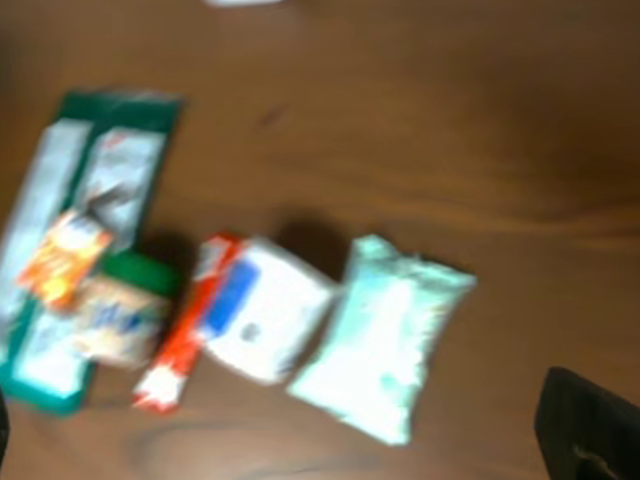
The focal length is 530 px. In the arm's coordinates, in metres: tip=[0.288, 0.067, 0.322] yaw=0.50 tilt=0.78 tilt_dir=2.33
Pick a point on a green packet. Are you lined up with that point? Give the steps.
Green packet: at (362, 380)
Spot straight below the gripper: (369, 405)
Error right in the picture ≈ -0.003 m
Error up in the picture ≈ 0.017 m
Picture right, in the arm's axes = (cos(yaw), sin(yaw)) = (cos(0.50), sin(0.50)) = (0.878, 0.479)
Picture up, in the arm's axes = (-sin(yaw), cos(yaw)) = (-0.479, 0.878)
Move = error right · picture right + error up · picture up = -0.003 · (0.878, 0.479) + 0.017 · (-0.479, 0.878) = (-0.011, 0.013) m
Goal = tip + move = (0.288, 0.067) + (-0.011, 0.013) = (0.277, 0.080) m
Length of the move = √((-0.011)² + 0.013²) = 0.017 m
Lined up (within 0.02 m)? 0.017 < 0.02, so yes
